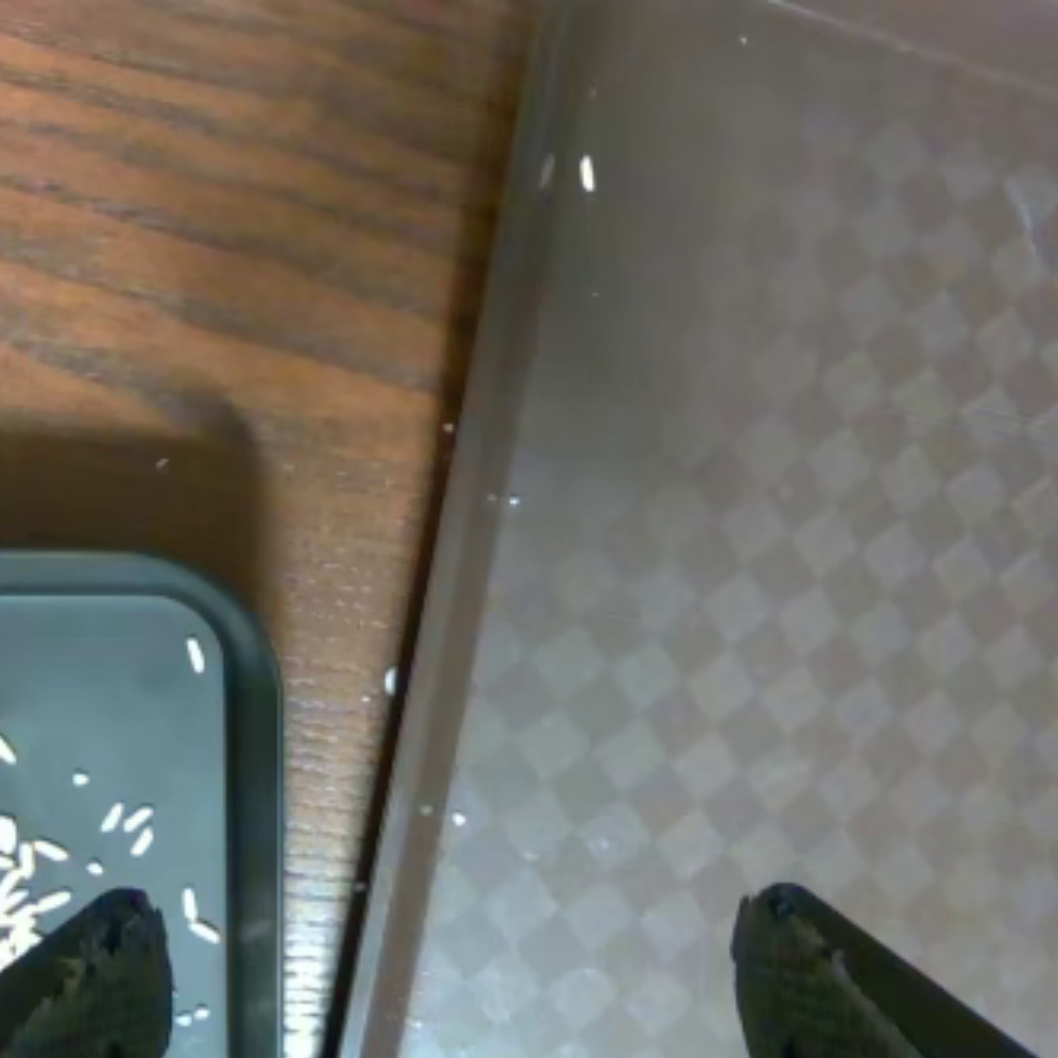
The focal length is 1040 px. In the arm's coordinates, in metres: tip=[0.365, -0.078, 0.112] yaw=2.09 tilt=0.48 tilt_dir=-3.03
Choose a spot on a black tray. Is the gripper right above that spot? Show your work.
Black tray: at (113, 715)
Spot straight below the gripper: (321, 727)
Error right in the picture ~ -0.041 m
Error up in the picture ~ 0.004 m
Picture right, in the arm's axes = (cos(yaw), sin(yaw)) = (cos(2.09), sin(2.09)) = (-0.496, 0.868)
Picture up, in the arm's axes = (-sin(yaw), cos(yaw)) = (-0.868, -0.496)
Move = error right * picture right + error up * picture up = -0.041 * (-0.496, 0.868) + 0.004 * (-0.868, -0.496) = (0.017, -0.038) m
Target = tip + move = (0.365, -0.078) + (0.017, -0.038) = (0.382, -0.116) m
Distance to move = sqrt(0.017**2 + (-0.038)**2) = 0.042 m
Lined up (within 0.02 m)? 0.042 >= 0.02, so no
